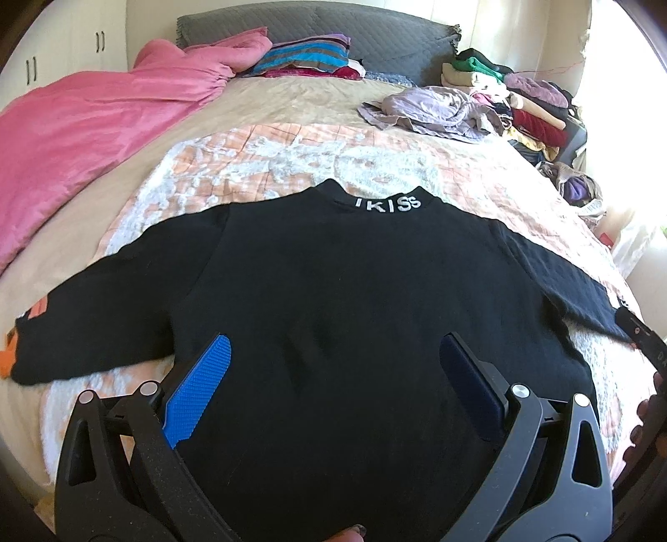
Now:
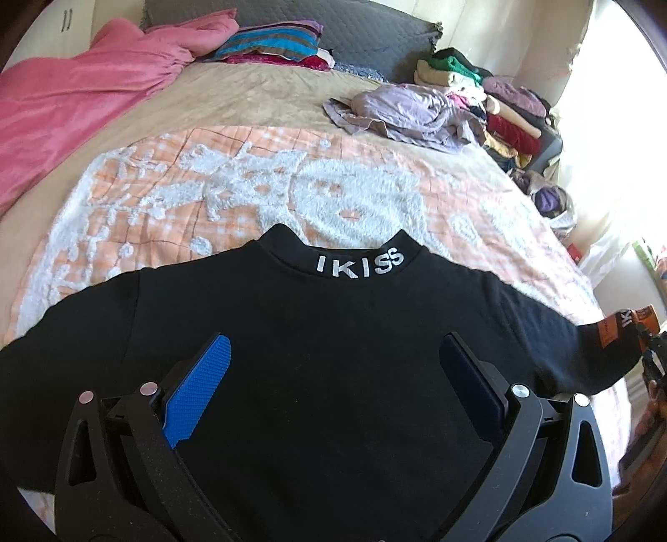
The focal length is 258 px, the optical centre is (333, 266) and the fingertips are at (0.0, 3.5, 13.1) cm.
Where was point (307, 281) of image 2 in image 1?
[348, 212]
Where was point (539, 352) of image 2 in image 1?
[546, 282]
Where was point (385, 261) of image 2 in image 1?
[405, 202]
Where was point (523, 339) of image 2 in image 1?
[529, 269]
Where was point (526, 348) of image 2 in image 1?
[532, 276]
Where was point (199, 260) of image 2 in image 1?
[272, 198]
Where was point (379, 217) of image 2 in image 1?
[403, 182]
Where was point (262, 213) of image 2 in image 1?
[315, 177]
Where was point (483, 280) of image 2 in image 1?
[490, 224]
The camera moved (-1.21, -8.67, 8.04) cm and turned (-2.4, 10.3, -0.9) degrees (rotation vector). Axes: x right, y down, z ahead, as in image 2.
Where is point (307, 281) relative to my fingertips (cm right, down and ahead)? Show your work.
In image 1: (348, 212)
Lens distortion: small
Corrected for the turn = (348, 212) rotated by (2.4, -10.3, 0.9) degrees = (302, 200)
Shift in y = 200 - 281 = -81 px
Pixels from centre = 200 - 266 = -66 px
Depth = (focal length * move down - pixels from centre * move ahead) / shift = (258 * (-8.67) - (-66) * 8.04) / (-81) = (-2236.86 - (-530.64)) / (-81) = -1706.22 / (-81) = 21.1 cm
Right of the camera = (x - centre x) * depth / focal length = (307 - 333) * 21.1 / 258 = -2.1 cm
Down from the camera = (y - centre y) * depth / focal length = (281 - 266) * 21.1 / 258 = 1.2 cm
Offset = (right, down, depth) - fingertips = (-2.1, 1.2, 21.1) - (0.0, 3.5, 13.1) = (-2.1, -2.3, 8.0) cm
Would closing now pinch that exact spot? no
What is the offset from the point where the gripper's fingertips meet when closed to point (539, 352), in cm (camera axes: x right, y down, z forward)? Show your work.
In image 1: (546, 282)
Lens distortion: too large to triangulate
Estimated depth ~ 21.6 cm
Right of the camera ~ 24.1 cm
Down from the camera ~ 10.0 cm
Offset = (right, down, depth) - fingertips = (24.1, 10.0, 21.6) - (0.0, 3.5, 13.1) = (24.1, 6.5, 8.5) cm
Would closing now pinch that exact spot? no
